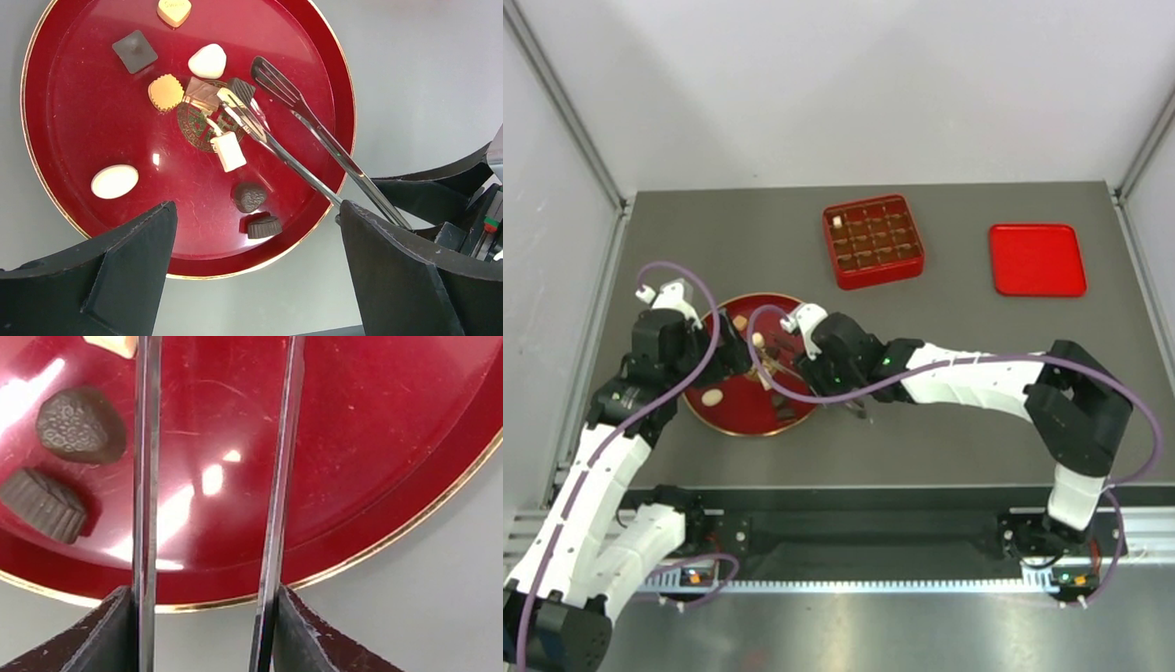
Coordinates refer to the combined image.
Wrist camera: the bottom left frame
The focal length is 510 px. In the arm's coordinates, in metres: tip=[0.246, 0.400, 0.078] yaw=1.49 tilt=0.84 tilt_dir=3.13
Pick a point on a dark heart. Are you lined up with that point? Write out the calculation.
Dark heart: at (80, 424)
Spot straight below the gripper: (213, 578)
Offset right in the picture: about -0.051 m
Offset up in the picture: about 0.058 m
Picture right, in the arm's axes = (cos(yaw), sin(yaw)) = (cos(1.49), sin(1.49)) = (0.081, 0.997)
Picture up, in the arm's axes = (-sin(yaw), cos(yaw)) = (-0.997, 0.081)
Move = offset right * picture right + offset up * picture up = -0.051 * (0.081, 0.997) + 0.058 * (-0.997, 0.081) = (-0.062, -0.046) m
Target = tip + move = (0.246, 0.400) + (-0.062, -0.046) = (0.184, 0.354) m
Distance to move = sqrt((-0.062)^2 + (-0.046)^2) = 0.077 m
Lined up (within 0.02 m)? 0.077 >= 0.02, so no
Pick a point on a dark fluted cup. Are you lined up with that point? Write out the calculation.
Dark fluted cup: at (42, 504)
Spot straight below the gripper: (213, 578)
Offset right in the picture: about -0.064 m
Offset up in the picture: about 0.028 m
Picture right, in the arm's axes = (cos(yaw), sin(yaw)) = (cos(1.49), sin(1.49)) = (0.081, 0.997)
Picture up, in the arm's axes = (-sin(yaw), cos(yaw)) = (-0.997, 0.081)
Move = offset right * picture right + offset up * picture up = -0.064 * (0.081, 0.997) + 0.028 * (-0.997, 0.081) = (-0.033, -0.062) m
Target = tip + move = (0.246, 0.400) + (-0.033, -0.062) = (0.213, 0.338) m
Distance to move = sqrt((-0.033)^2 + (-0.062)^2) = 0.070 m
Lined up (within 0.02 m)? 0.070 >= 0.02, so no
